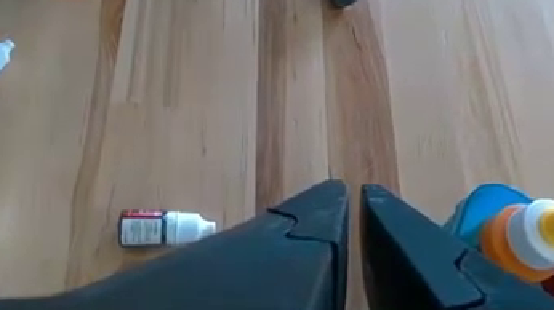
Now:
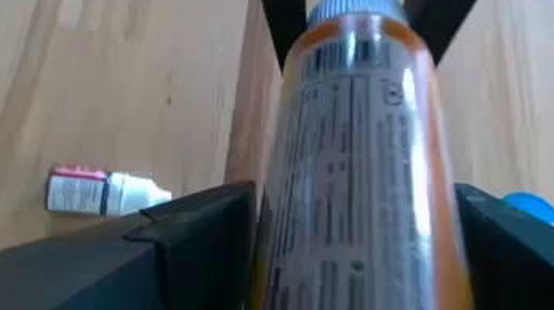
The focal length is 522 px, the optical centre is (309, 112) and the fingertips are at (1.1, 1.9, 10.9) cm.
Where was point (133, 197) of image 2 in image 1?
[185, 228]
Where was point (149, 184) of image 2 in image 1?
[197, 217]
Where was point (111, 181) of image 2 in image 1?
[167, 218]
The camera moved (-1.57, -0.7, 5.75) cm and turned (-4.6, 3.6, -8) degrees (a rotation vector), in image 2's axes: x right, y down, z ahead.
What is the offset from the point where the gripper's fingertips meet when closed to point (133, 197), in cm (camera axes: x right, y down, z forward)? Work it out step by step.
Match in image 1: (185, 228)
Lens distortion: small
Without the rotation = (185, 228) rotated by (4.6, -3.6, 8) degrees = (140, 166)
Shift in y = 166 - 197 = -31 px
Pixels from centre = 166 - 112 = 54 px
Depth = (focal length × move down - pixels from centre × move ahead) / shift = (522 × (-0.7) - 54 × 5.75) / (-31) = (-365.4 - 310.5) / (-31) = -675.9 / (-31) = 21.8 cm
Right of the camera = (x - centre x) × depth / focal length = (133 - 309) × 21.8 / 522 = -7.4 cm
Down from the camera = (y - centre y) × depth / focal length = (197 - 112) × 21.8 / 522 = 3.5 cm
From the fingertips = (right, down, depth) - fingertips = (-7.4, 3.5, 21.8) - (1.1, 1.9, 10.9) = (-8.5, 1.6, 10.9) cm
Between the fingers? no
